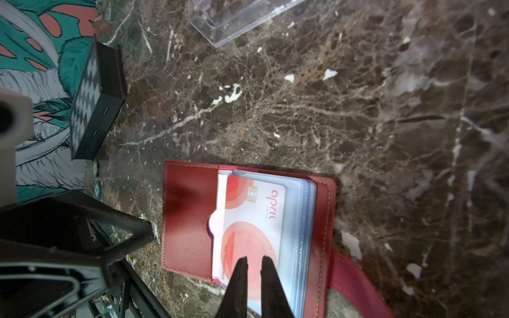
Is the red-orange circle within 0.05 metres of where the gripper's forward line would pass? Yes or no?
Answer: Yes
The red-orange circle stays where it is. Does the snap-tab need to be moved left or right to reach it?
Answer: left
